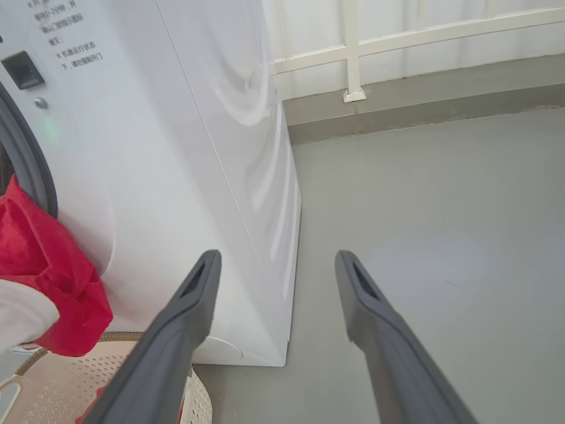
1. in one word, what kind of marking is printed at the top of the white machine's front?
text
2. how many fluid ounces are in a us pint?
16 fluid ounces
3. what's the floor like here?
it's a plain, smooth grey floor.
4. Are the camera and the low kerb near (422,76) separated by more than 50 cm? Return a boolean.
True
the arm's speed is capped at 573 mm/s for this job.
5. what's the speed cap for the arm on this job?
the arm's speed is capped at 573 mm/s.
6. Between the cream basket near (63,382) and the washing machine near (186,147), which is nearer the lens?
The washing machine.
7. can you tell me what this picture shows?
a gripper is beside a white front-loading machine with red cloth hanging out of its round door over a basket.
